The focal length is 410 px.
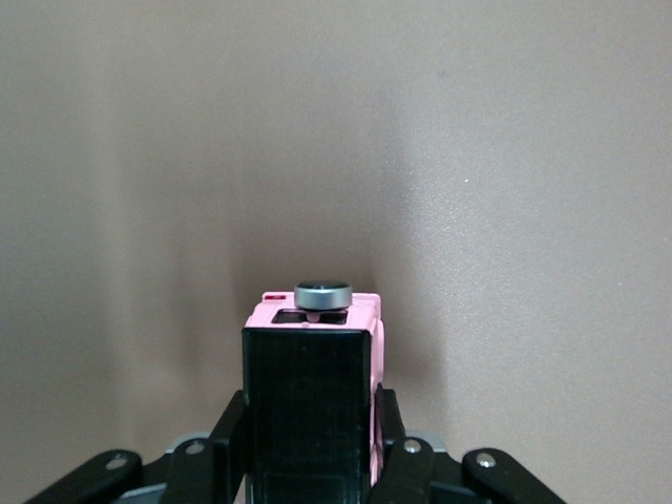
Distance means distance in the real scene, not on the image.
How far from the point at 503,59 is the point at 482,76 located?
0.036 feet

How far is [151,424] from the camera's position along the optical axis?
7.57 inches

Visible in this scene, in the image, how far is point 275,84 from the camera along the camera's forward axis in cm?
17.8

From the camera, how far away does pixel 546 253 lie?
17.3 centimetres

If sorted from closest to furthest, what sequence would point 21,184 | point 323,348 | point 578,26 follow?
point 323,348, point 578,26, point 21,184

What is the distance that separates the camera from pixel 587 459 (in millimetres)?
177

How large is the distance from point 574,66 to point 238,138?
146mm

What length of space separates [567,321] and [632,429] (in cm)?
5.5

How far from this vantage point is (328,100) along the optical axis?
17.7 centimetres

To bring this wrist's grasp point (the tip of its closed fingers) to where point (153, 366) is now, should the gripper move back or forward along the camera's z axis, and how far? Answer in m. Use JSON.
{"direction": "forward", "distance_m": 0.026}

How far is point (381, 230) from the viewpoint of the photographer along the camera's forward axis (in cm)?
17.8

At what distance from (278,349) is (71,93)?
156 mm

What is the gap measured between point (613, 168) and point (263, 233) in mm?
152

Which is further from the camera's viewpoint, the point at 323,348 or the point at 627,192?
the point at 627,192

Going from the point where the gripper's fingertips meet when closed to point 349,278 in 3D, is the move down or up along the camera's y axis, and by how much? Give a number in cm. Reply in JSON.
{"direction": "up", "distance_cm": 5.2}

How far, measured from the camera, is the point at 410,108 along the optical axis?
174 mm

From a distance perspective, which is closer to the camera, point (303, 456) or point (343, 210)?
point (303, 456)

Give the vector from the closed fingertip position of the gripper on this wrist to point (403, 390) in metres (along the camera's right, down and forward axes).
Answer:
(0.039, -0.003, 0.017)

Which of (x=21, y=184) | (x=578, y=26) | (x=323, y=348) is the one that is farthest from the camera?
(x=21, y=184)

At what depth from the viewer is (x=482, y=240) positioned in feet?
0.575

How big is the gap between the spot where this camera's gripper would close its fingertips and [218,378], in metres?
0.052

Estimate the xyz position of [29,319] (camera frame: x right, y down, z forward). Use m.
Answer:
(-0.149, 0.030, 0.194)

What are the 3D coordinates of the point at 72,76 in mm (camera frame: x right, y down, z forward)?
(-122, -83, 185)

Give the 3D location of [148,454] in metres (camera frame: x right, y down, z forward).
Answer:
(-0.091, 0.095, 0.193)

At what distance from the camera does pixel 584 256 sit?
17.2cm

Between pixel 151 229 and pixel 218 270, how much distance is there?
0.037 m
